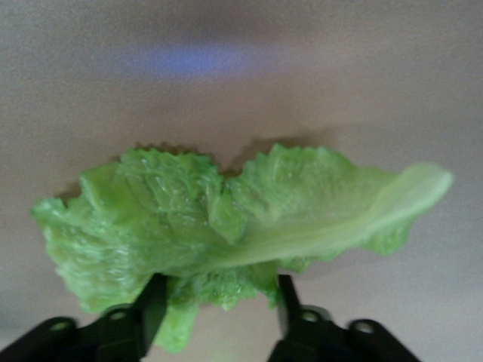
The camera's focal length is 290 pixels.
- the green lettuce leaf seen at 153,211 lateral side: Left.
